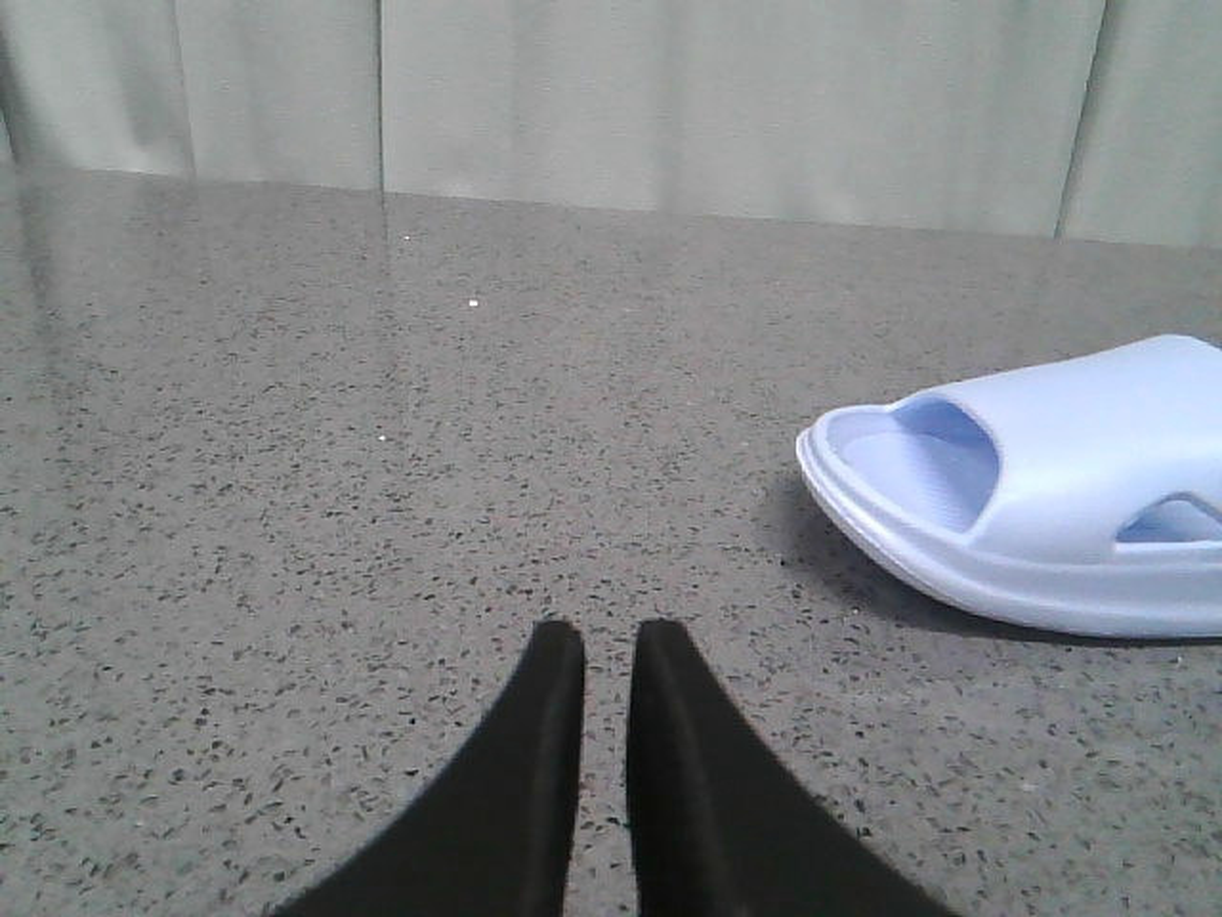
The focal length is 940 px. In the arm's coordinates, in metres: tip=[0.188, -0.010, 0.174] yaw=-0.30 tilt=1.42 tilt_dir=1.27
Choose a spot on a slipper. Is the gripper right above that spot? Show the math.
Slipper: at (1043, 486)
Where the gripper would land: below the picture
Gap right in the picture: about 0.113 m
Gap up in the picture: about 0.115 m
Picture right, in the arm's axes = (cos(yaw), sin(yaw)) = (cos(-0.30), sin(-0.30)) = (0.955, -0.296)
Picture up, in the arm's axes = (-sin(yaw), cos(yaw)) = (0.296, 0.955)
Move = gap right * picture right + gap up * picture up = 0.113 * (0.955, -0.296) + 0.115 * (0.296, 0.955) = (0.142, 0.076) m
Target = tip + move = (0.188, -0.010) + (0.142, 0.076) = (0.330, 0.066) m
Length of the move = sqrt(0.142^2 + 0.076^2) = 0.161 m
Lined up (within 0.02 m)? 0.161 >= 0.02, so no
